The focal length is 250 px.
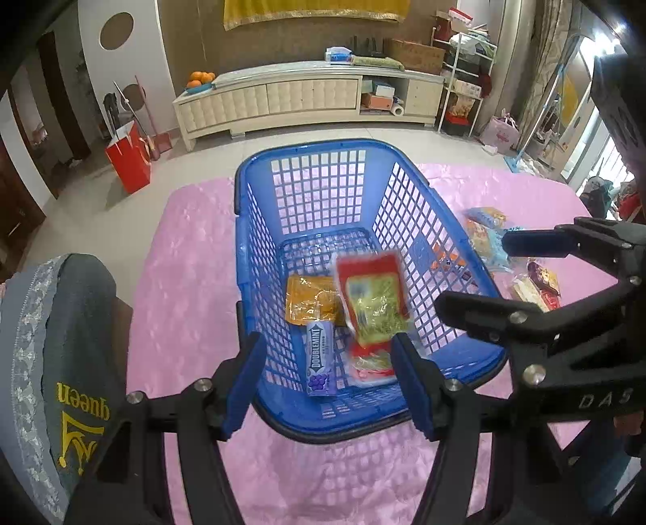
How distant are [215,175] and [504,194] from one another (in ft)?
4.049

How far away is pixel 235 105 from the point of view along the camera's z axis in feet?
3.700

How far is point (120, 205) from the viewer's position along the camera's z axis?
40.96 inches

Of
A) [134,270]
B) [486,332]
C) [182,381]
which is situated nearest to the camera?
[486,332]

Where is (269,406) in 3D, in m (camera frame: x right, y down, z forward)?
(-0.030, 0.071, 0.114)

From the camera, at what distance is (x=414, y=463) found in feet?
0.594

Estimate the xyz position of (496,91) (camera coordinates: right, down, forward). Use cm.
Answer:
(120.6, -127.9, 108.4)

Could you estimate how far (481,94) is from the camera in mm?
1128

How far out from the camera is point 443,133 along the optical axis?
4.727ft

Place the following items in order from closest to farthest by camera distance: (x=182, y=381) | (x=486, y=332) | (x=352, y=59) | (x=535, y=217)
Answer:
(x=486, y=332)
(x=182, y=381)
(x=535, y=217)
(x=352, y=59)

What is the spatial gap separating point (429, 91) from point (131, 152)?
1838 mm

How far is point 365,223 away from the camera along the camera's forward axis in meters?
0.343

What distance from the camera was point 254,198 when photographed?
0.240 meters

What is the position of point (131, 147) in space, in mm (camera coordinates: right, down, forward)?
(-1050, -661, 889)

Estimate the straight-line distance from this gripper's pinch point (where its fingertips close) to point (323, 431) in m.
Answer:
0.052

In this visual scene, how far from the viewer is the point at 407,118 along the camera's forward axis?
1.389 metres

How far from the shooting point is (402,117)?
4.532ft

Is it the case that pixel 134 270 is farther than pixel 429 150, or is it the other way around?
pixel 429 150

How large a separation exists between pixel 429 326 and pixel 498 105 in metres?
1.970

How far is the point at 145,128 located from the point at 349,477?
211.7cm

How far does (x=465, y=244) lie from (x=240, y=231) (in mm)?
176

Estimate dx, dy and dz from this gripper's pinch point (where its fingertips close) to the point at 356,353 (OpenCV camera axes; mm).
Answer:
(29, 46, 101)

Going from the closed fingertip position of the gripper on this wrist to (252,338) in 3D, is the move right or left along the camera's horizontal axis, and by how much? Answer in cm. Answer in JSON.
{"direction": "left", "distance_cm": 3.4}

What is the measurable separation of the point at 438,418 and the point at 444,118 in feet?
6.230

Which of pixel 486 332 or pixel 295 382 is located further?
pixel 295 382

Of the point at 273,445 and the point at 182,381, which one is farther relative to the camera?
the point at 182,381

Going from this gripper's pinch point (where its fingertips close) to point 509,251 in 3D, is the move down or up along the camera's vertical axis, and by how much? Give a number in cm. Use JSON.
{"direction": "up", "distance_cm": 4.9}
